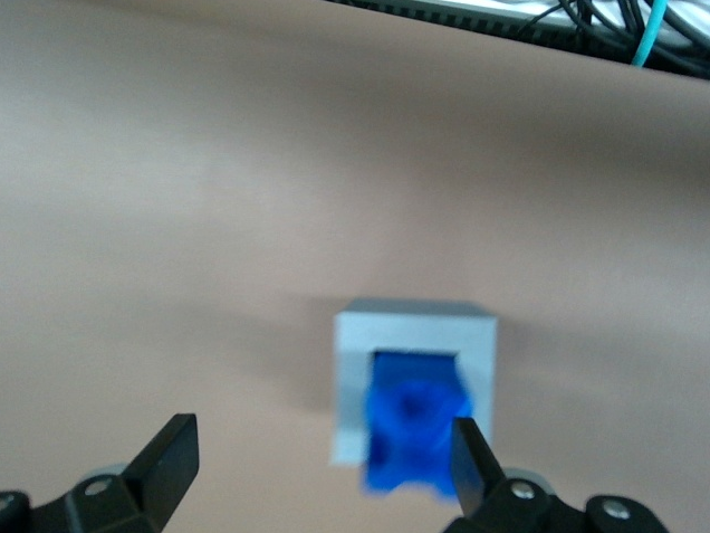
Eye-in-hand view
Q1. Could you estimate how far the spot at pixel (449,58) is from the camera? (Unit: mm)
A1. From the lens, the spot at pixel (449,58) is about 317 millimetres away.

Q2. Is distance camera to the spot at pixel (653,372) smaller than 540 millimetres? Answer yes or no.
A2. Yes

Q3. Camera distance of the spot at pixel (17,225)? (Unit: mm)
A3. Judging by eye, the spot at pixel (17,225) is 358 millimetres from the camera.

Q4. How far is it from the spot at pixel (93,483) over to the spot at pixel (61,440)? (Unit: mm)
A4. The straight-line distance between the spot at pixel (93,483) and the spot at pixel (61,440) is 340 millimetres.

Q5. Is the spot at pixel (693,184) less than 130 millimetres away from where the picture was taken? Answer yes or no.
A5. No

